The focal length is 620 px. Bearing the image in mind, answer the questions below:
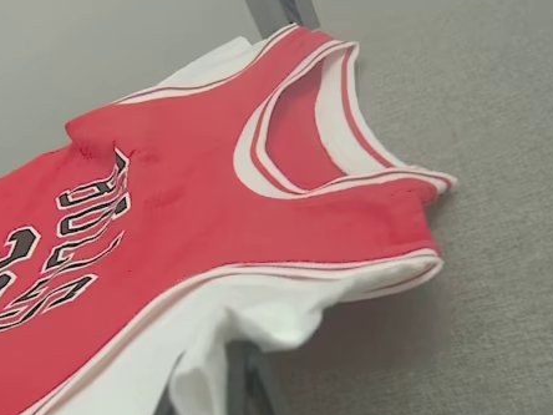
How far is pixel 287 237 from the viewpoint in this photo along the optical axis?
21.8 cm

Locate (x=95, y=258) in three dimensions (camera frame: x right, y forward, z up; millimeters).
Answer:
(-83, 277, -23)

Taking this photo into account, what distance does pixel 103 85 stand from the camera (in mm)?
777

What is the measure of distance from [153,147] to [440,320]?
0.202 meters

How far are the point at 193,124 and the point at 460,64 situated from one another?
13.8cm

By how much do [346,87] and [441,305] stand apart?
152 mm

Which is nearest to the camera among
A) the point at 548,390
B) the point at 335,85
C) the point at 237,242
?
the point at 548,390

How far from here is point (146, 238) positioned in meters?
0.268

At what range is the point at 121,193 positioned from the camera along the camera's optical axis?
0.323m

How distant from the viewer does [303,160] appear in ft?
0.918

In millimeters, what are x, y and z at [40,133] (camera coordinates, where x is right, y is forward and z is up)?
(-312, 810, 97)

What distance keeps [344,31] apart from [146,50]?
0.404 meters

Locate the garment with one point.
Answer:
(113,310)

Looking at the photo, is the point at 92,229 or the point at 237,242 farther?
the point at 92,229

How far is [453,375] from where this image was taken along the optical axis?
0.181 metres

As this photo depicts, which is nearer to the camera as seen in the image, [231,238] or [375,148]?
[231,238]

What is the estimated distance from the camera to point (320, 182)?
0.258 metres

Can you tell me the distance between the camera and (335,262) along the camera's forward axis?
0.655 ft
